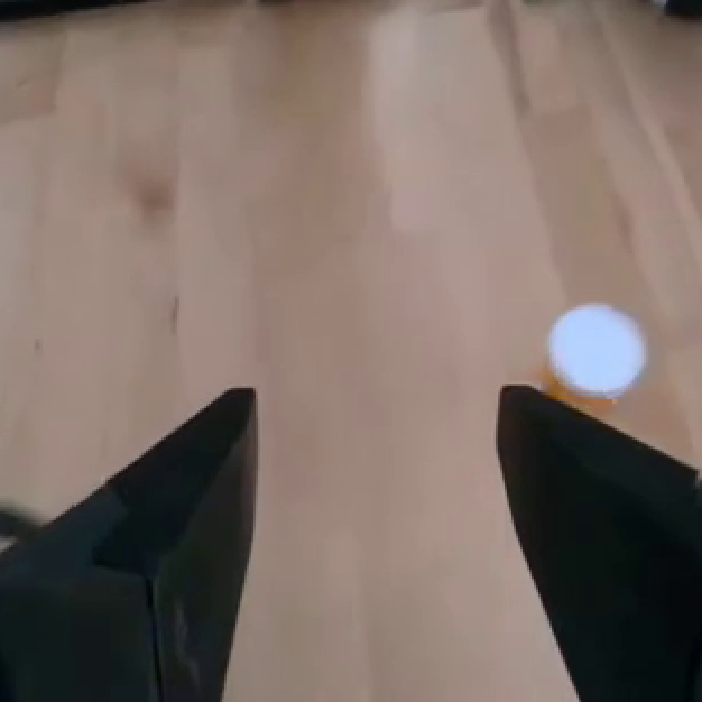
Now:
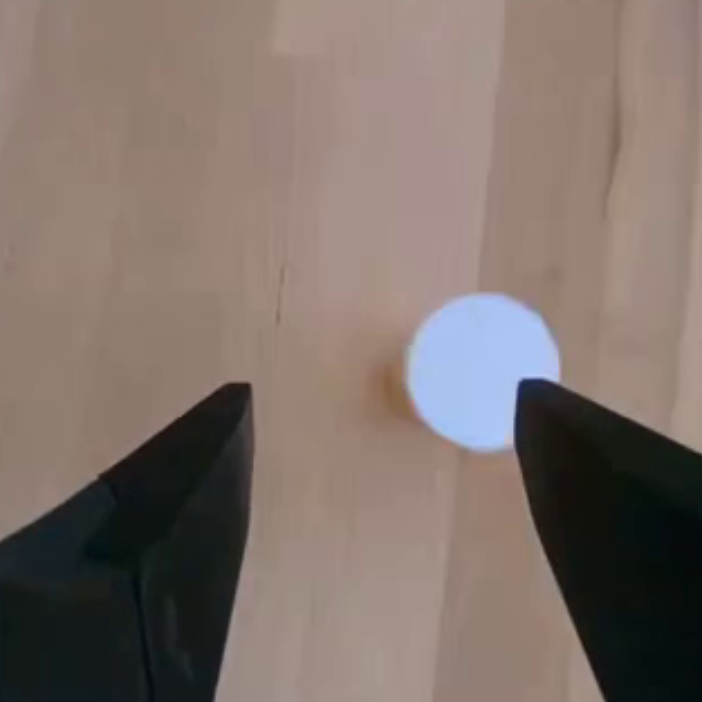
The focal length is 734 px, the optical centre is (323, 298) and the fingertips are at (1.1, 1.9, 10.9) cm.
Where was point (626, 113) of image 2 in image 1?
[625, 205]
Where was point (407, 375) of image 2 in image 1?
[556, 363]
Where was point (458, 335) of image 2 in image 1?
[579, 332]
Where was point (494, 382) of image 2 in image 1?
[613, 355]
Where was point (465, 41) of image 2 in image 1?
[510, 192]
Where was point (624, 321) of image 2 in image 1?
[674, 323]
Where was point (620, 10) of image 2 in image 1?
[598, 151]
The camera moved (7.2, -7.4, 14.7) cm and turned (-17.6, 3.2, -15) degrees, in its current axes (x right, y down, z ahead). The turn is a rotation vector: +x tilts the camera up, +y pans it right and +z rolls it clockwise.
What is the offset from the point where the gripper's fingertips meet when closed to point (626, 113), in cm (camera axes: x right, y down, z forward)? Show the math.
Same point in image 1: (625, 205)
Lens distortion: small
Corrected for the turn = (625, 205) rotated by (17.6, -3.2, 15) degrees = (643, 51)
Disparity in y = 51 - 113 = -62 px
Pixels from centre = 51 - 298 = -247 px
Depth = (focal length · move down - pixels from centre · move ahead) / disparity = (734 · (-7.4) - (-247) · 14.7) / (-62) = (-5431.6 - (-3630.9)) / (-62) = -1800.7 / (-62) = 29.0 cm
Right of the camera ≈ 12.1 cm
Down from the camera ≈ -7.4 cm
Offset = (right, down, depth) - fingertips = (12.1, -7.4, 29.0) - (1.1, 1.9, 10.9) = (11.0, -9.3, 18.1) cm
Would closing now pinch that exact spot? no
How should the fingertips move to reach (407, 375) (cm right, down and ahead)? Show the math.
Same point in image 1: (556, 363)
Lens distortion: small
Corrected for the turn = (556, 363) rotated by (17.6, -3.2, 15) degrees = (518, 191)
Disparity in y = 191 - 375 = -184 px
Pixels from centre = 191 - 298 = -107 px
Depth = (focal length · move down - pixels from centre · move ahead) / disparity = (734 · (-7.4) - (-107) · 14.7) / (-184) = (-5431.6 - (-1572.9)) / (-184) = -3858.7 / (-184) = 21.0 cm
Right of the camera = (x - centre x) · depth / focal length = (407 - 323) · 21.0 / 734 = 2.4 cm
Down from the camera = (y - centre y) · depth / focal length = (375 - 298) · 21.0 / 734 = 2.2 cm
Offset = (right, down, depth) - fingertips = (2.4, 2.2, 21.0) - (1.1, 1.9, 10.9) = (1.3, 0.3, 10.1) cm
Would closing now pinch that exact spot? no
